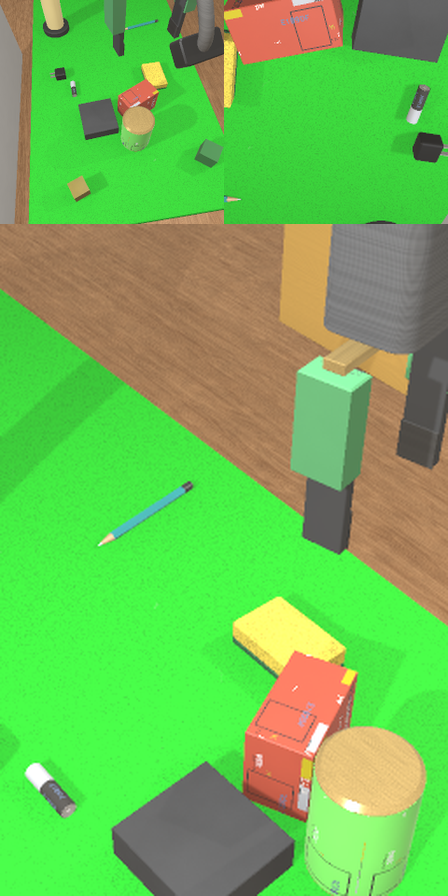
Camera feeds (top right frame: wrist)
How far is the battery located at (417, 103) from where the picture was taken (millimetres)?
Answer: 471 mm
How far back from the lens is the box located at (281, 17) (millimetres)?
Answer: 339 mm
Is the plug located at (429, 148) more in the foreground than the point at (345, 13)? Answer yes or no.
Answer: no
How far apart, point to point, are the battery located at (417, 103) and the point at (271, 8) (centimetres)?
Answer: 21.7 cm
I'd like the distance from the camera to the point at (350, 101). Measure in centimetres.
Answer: 48.8 cm
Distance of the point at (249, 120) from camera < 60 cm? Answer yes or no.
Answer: yes
